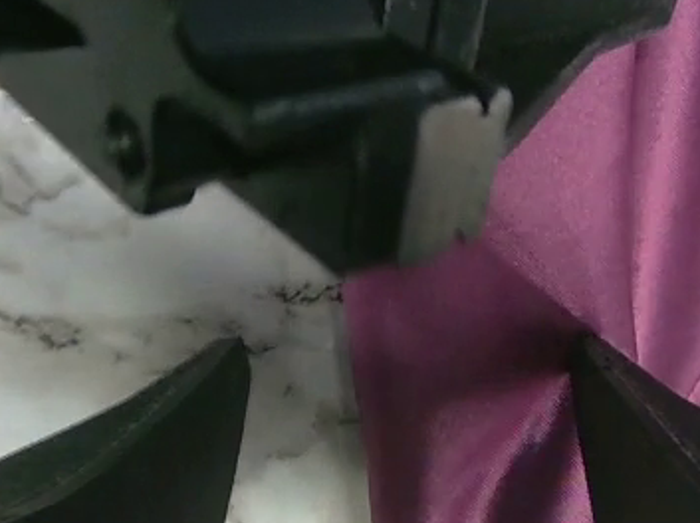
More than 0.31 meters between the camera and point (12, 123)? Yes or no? No.
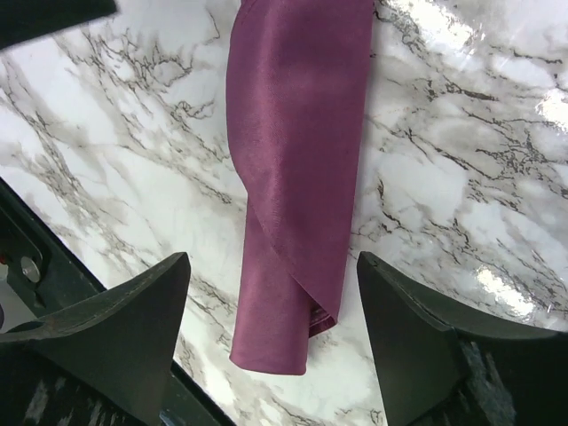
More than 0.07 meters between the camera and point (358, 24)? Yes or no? Yes.
